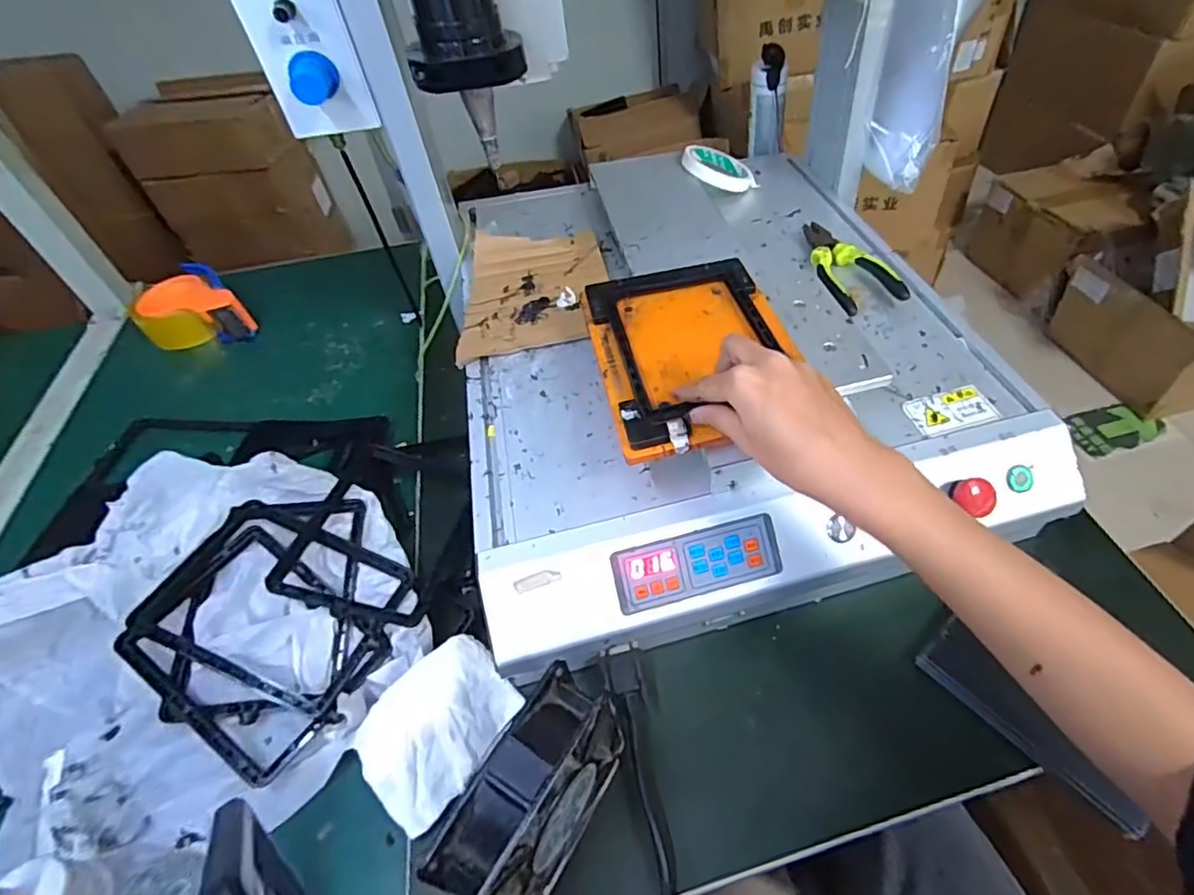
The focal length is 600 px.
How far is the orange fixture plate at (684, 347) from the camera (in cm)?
47.9
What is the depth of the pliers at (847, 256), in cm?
62.2
